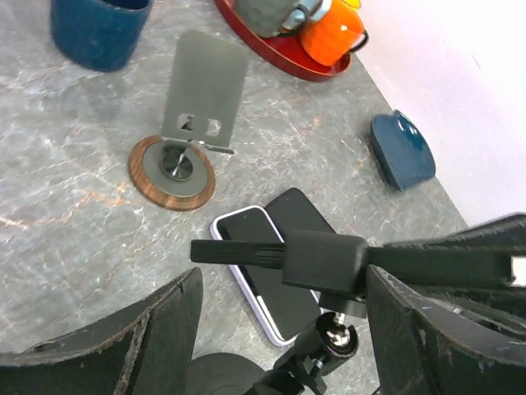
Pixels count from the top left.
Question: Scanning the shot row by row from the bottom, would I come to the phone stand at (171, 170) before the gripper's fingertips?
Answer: No.

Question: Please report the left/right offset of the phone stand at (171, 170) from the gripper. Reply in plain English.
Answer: The side-to-side move that centers the gripper on the phone stand at (171, 170) is 11.8 centimeters to the left.

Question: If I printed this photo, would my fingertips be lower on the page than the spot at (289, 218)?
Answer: Yes.

